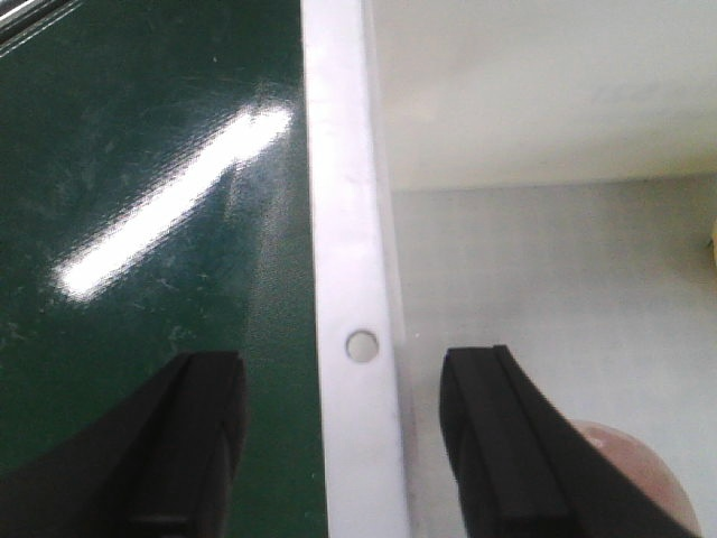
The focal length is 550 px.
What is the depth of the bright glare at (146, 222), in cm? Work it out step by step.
Physical span: about 17.9 cm
Edges: (65, 291), (282, 108)
Apparent span = sqrt((282 - 65)^2 + (291 - 108)^2) = 284 px
Distance = focal length * physical span / apparent span = 550 * 17.9 / 284 = 34.7 cm
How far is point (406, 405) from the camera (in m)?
0.10
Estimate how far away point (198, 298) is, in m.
0.34
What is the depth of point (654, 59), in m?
0.24
